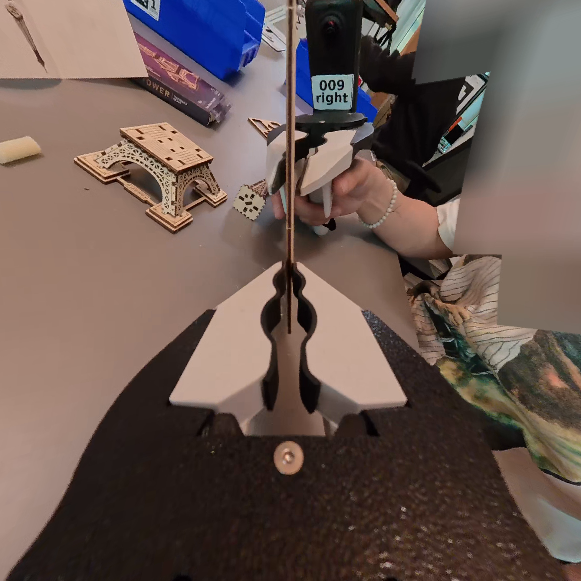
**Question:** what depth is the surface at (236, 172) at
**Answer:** approx. 290 millimetres

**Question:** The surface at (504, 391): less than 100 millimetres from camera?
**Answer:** no

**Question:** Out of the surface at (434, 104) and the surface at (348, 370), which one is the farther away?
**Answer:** the surface at (434, 104)

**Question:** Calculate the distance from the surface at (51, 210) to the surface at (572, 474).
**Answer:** approx. 447 millimetres

